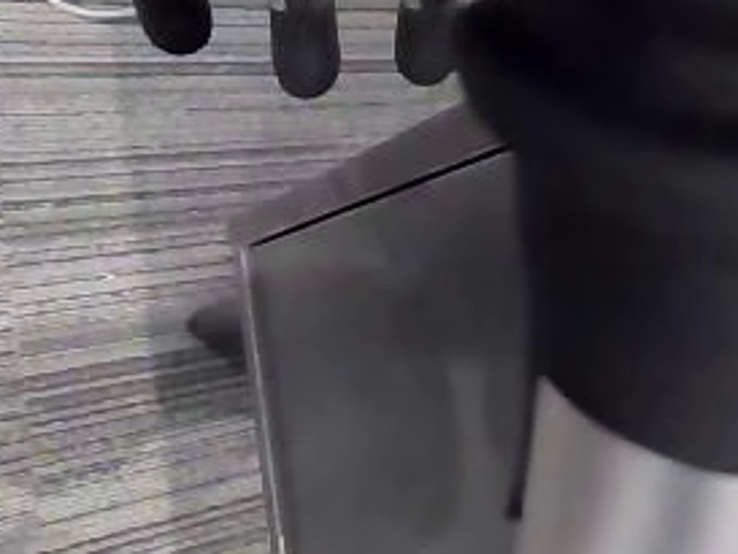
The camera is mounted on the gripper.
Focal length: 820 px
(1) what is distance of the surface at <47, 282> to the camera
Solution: 56.0 cm
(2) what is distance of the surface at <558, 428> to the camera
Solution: 7.0 cm
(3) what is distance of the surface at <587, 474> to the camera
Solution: 6.9 cm
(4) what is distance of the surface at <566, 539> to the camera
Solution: 7.4 cm
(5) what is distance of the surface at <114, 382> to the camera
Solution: 57.3 cm
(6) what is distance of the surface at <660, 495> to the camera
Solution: 6.5 cm
